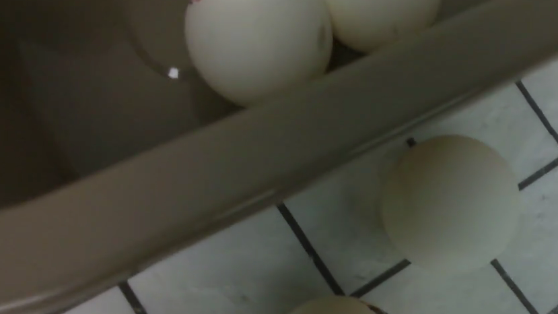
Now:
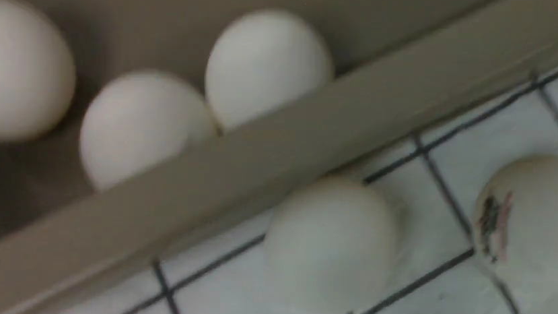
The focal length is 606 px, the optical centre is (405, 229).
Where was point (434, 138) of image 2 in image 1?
hidden
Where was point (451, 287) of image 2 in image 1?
[548, 192]
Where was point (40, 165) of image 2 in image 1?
[110, 58]
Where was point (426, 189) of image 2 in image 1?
[516, 100]
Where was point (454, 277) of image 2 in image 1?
[549, 184]
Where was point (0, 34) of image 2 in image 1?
out of view
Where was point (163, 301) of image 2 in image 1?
[274, 208]
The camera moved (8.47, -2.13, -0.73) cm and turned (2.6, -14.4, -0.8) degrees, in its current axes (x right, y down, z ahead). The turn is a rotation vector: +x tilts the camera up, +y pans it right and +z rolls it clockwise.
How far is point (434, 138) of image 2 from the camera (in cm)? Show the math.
In image 1: hidden, so can't triangulate
Depth: about 21.1 cm
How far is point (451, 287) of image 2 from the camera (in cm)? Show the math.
In image 1: (548, 192)
Lens distortion: small
Corrected for the turn = (548, 192) rotated by (-2.6, 14.4, 0.8) degrees = (723, 221)
Parallax in x = 723 - 451 = 272 px
Pixels from centre = 723 - 405 = 318 px
Depth = (focal length * move right - pixels from centre * move ahead) / parallax = (606 * 8.47 - 318 * (-0.73)) / 272 = (5132.82 - (-232.14)) / 272 = 5364.96 / 272 = 19.7 cm
